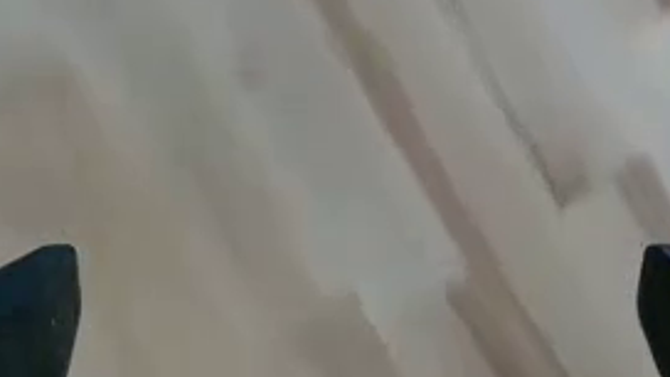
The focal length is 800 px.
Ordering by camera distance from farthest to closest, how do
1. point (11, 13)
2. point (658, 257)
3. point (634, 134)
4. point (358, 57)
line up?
point (634, 134) → point (358, 57) → point (11, 13) → point (658, 257)

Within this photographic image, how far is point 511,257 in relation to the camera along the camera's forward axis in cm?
31.7

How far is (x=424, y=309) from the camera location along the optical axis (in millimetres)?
311

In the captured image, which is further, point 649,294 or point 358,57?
point 358,57

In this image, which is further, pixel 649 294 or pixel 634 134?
pixel 634 134

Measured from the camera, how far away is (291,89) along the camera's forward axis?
0.975ft

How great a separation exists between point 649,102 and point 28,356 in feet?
0.958

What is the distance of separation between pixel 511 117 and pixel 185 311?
0.144 metres

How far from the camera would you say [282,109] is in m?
0.297

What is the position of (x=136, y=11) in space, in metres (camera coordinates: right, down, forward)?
(-0.072, -0.064, 0.285)

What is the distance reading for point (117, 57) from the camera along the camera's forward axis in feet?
0.931

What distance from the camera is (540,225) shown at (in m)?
0.319

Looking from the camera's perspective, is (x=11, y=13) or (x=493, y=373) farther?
(x=493, y=373)

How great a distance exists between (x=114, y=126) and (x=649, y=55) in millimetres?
212

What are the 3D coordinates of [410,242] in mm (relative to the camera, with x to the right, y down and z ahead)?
(28, 20, 309)

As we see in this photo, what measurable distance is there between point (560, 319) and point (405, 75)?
4.50 inches

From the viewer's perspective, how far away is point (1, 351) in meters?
0.084

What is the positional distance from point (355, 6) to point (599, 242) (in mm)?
135

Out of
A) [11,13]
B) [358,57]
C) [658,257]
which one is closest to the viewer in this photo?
[658,257]

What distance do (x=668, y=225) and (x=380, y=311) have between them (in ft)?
0.408

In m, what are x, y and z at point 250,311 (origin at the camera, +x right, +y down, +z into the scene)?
(-0.032, 0.045, 0.297)

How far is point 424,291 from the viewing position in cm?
31.1

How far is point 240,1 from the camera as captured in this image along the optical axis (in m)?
0.292
